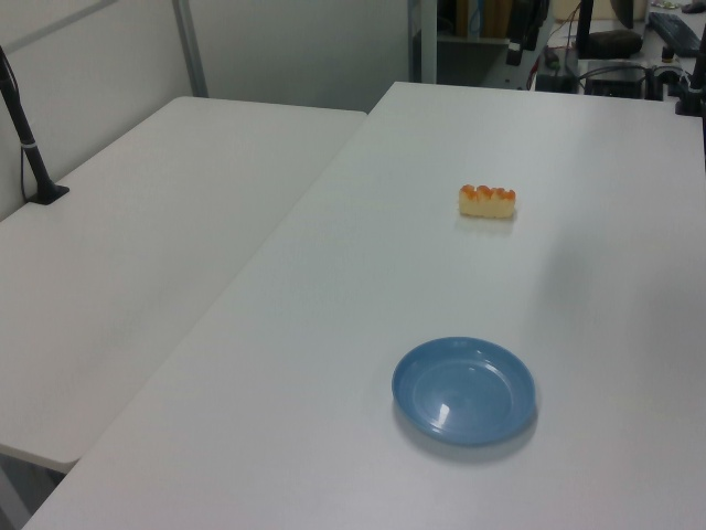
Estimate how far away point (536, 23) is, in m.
1.104
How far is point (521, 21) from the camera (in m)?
1.000
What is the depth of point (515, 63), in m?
1.052
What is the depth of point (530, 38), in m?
1.119
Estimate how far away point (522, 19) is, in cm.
99.9
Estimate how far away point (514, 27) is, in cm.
103.3
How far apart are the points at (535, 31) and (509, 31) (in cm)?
12.1
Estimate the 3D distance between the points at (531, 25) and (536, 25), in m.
0.090
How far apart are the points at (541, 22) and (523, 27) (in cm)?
11.5
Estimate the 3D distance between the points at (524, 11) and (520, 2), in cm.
1.4
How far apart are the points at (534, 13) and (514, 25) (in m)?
0.034
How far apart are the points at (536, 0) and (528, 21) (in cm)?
3.2
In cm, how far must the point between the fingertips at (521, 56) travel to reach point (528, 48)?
4.3
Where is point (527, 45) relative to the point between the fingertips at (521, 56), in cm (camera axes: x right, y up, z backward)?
1.8, 2.7, -2.9
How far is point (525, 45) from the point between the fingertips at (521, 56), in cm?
4.4
